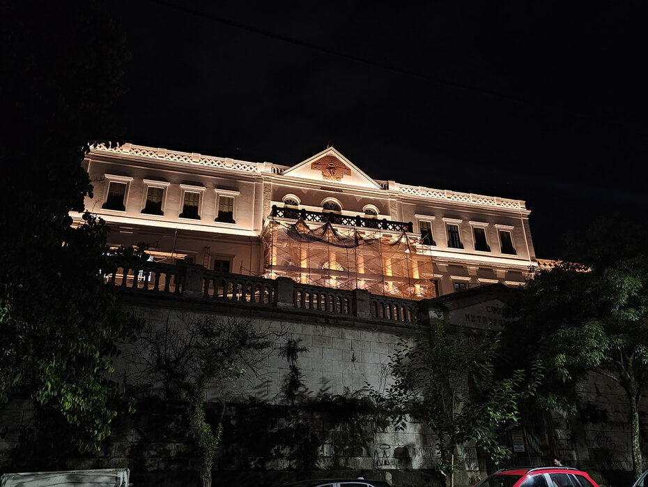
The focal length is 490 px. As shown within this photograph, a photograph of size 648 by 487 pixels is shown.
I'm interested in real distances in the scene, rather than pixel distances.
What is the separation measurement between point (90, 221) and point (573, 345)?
11979 mm

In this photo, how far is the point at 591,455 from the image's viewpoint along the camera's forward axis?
49.2 feet

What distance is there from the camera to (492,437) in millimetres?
10156

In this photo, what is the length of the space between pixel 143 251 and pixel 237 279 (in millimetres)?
4132

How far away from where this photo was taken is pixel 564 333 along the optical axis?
505 inches

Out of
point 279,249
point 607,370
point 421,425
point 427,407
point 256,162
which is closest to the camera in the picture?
point 427,407

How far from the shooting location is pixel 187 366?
39.1ft

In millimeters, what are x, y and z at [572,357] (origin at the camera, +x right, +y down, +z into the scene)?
(6486, 2975, 12695)

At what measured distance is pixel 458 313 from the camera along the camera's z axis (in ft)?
51.7

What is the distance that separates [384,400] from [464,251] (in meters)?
23.9

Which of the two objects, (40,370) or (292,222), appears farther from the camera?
(292,222)

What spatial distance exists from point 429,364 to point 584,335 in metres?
4.38

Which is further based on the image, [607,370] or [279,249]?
[279,249]

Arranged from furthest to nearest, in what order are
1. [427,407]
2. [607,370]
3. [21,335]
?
1. [607,370]
2. [427,407]
3. [21,335]

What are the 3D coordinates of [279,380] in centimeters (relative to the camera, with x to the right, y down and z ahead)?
(-117, 357, 1269)

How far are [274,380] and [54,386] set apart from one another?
220 inches

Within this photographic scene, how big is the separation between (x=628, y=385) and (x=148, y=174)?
87.0ft

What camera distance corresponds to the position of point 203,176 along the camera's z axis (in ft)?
102

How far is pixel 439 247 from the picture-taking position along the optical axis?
33406 millimetres

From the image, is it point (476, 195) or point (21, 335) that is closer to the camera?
point (21, 335)

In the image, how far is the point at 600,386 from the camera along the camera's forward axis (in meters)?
16.4

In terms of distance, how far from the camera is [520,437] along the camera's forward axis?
14945mm

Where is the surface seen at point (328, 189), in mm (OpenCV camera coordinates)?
(307, -3658, 32938)
